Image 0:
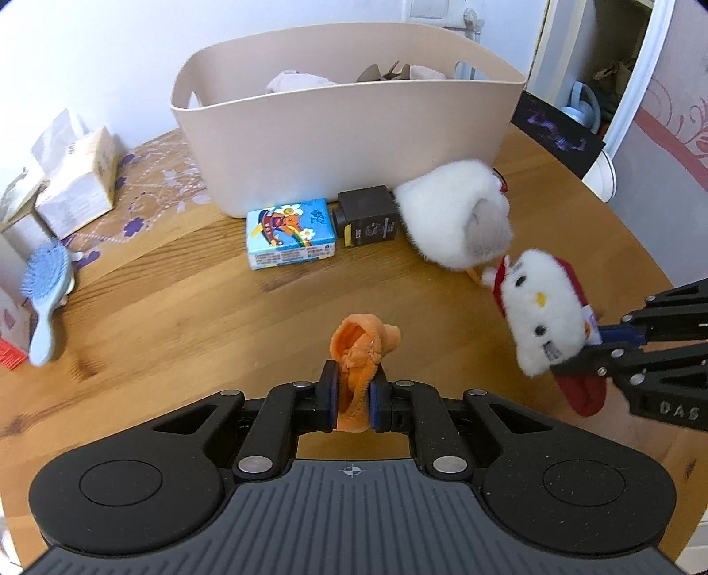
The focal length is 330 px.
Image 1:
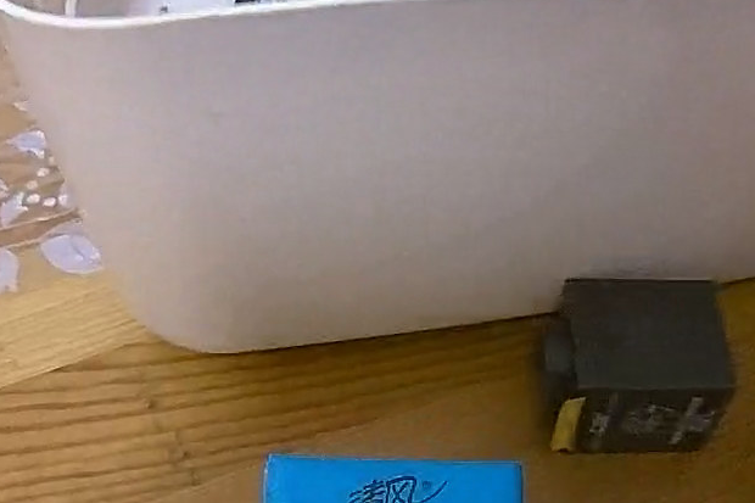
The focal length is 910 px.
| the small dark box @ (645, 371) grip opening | 4.6 cm |
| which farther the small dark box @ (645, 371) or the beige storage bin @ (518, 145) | The small dark box |
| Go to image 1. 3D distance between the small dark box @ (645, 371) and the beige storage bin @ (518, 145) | 6.4 cm |
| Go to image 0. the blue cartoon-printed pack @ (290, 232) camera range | 23.6 cm |
